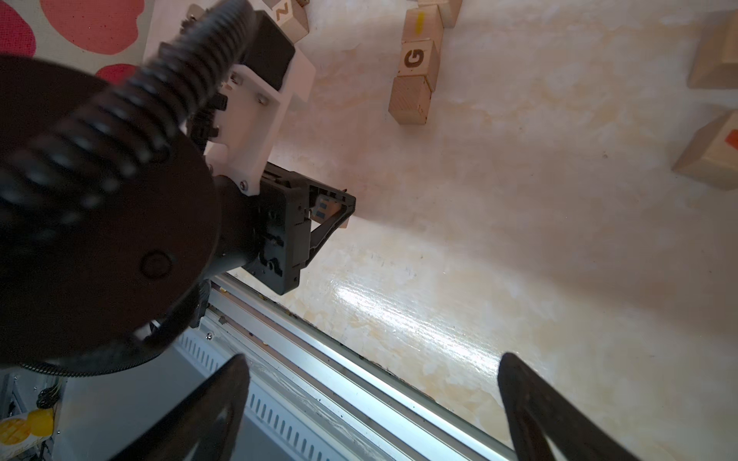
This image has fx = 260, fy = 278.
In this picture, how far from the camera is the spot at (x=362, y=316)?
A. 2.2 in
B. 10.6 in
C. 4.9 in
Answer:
B.
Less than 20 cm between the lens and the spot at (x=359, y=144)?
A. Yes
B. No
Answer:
B.
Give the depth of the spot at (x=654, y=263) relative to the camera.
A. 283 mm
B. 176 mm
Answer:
B.
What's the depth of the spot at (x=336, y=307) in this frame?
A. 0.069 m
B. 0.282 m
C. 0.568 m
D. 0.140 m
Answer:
B.
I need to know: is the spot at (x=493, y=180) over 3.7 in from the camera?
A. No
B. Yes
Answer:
B.
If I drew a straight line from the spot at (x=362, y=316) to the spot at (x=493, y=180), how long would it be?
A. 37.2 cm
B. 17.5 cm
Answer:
B.
